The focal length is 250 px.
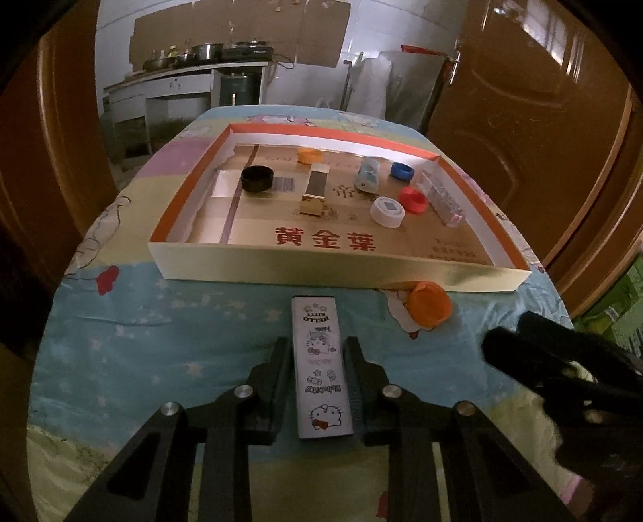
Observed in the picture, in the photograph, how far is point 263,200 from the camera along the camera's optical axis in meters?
0.202

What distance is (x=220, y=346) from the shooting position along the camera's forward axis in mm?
121

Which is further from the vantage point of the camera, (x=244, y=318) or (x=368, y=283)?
(x=368, y=283)

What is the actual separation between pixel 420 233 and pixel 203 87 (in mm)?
1677

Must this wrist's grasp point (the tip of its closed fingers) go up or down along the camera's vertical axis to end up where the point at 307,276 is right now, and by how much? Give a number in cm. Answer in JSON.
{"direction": "up", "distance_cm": 3.7}

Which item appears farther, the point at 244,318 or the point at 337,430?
the point at 244,318

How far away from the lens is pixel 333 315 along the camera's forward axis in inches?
5.31

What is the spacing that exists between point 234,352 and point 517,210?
0.743 m

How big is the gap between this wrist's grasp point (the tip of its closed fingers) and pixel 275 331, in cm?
2.5

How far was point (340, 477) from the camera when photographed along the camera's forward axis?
0.293 ft

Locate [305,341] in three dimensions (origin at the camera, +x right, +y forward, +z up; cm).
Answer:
(-0.7, 12.3, -3.1)

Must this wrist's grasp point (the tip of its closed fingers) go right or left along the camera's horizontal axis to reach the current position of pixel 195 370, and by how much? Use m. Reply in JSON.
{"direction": "left", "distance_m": 0.064}

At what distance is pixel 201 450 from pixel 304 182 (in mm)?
228

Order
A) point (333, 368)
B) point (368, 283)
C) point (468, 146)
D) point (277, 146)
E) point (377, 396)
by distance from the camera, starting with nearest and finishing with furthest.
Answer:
point (377, 396), point (333, 368), point (368, 283), point (277, 146), point (468, 146)

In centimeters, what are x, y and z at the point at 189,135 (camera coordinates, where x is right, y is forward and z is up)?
(-20.6, 30.1, 23.0)

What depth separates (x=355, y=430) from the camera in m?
0.104

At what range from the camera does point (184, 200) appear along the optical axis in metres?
0.160

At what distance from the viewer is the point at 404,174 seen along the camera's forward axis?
0.268 meters

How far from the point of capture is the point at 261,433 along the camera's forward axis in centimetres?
6.6

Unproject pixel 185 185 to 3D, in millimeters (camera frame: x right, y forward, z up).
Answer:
(-103, 160, 74)

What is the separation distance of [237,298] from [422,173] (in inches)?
9.94

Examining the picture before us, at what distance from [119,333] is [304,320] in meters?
0.114

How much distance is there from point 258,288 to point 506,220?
1.245 feet

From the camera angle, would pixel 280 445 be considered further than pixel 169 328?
No

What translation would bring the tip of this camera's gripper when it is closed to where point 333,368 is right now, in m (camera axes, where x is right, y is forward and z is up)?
(0.007, -0.015, -0.008)

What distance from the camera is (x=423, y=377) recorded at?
0.127m

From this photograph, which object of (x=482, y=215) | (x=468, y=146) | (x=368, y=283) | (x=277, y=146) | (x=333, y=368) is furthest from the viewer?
(x=468, y=146)
